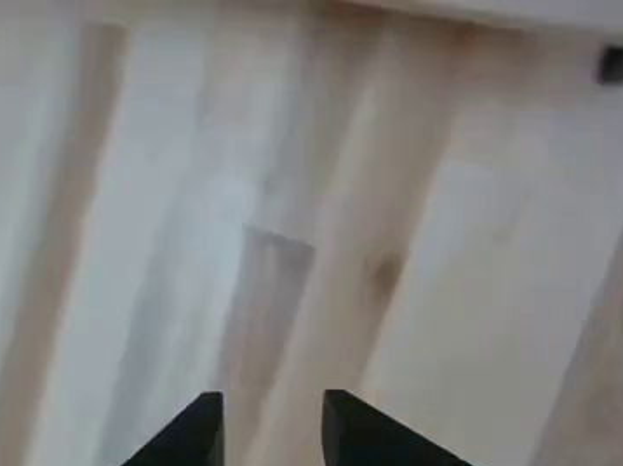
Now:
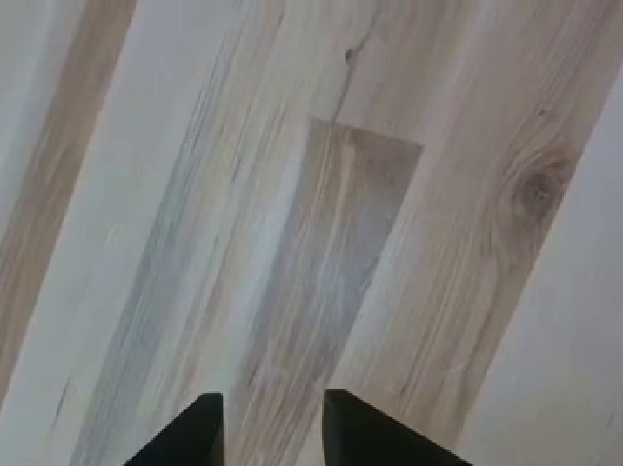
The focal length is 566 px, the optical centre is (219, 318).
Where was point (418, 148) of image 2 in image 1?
[312, 250]
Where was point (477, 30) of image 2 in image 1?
[345, 176]
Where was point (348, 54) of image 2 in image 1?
[267, 184]
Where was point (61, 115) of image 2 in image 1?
[55, 215]
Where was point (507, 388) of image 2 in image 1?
[374, 396]
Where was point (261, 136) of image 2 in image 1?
[211, 238]
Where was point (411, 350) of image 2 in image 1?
[318, 377]
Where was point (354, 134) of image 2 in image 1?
[274, 238]
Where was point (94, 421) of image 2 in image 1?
[108, 436]
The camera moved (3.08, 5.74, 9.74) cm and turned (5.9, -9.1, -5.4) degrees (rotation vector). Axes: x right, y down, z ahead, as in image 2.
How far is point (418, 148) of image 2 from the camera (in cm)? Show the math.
Match in image 1: (312, 250)
Lens distortion: small
Without the rotation = (312, 250) rotated by (-5.9, 9.1, 5.4) degrees = (410, 321)
Shift in y = 321 - 148 = 173 px
Pixels from centre = 321 - 318 = 3 px
Depth = (focal length * move down - pixels from centre * move ahead) / shift = (566 * 5.74 - 3 * 9.74) / 173 = (3248.84 - 29.22) / 173 = 3219.62 / 173 = 18.6 cm
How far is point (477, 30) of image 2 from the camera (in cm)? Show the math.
Match in image 1: (345, 176)
Lens distortion: small
Without the rotation = (345, 176) rotated by (-5.9, 9.1, 5.4) degrees = (451, 248)
Shift in y = 248 - 30 = 218 px
Pixels from centre = 248 - 318 = -70 px
Depth = (focal length * move down - pixels from centre * move ahead) / shift = (566 * 5.74 - (-70) * 9.74) / 218 = (3248.84 - (-681.8)) / 218 = 3930.64 / 218 = 18.0 cm
